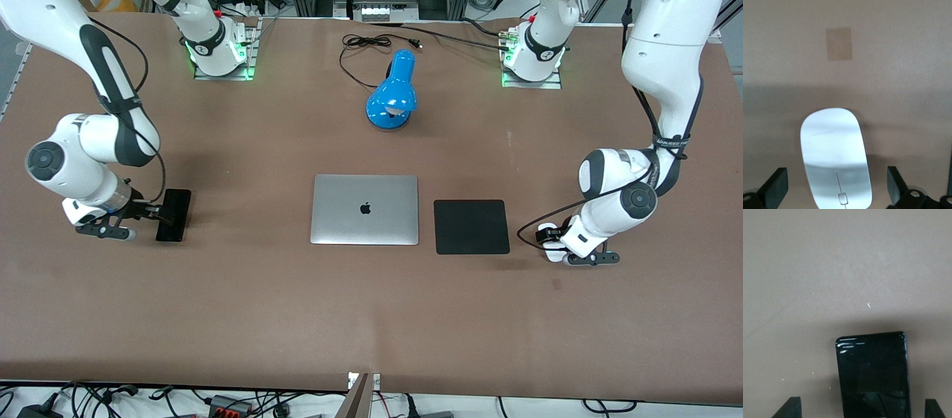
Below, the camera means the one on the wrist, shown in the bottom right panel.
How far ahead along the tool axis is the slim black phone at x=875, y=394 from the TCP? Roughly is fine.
Around 2in
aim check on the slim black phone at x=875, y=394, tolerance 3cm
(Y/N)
Y
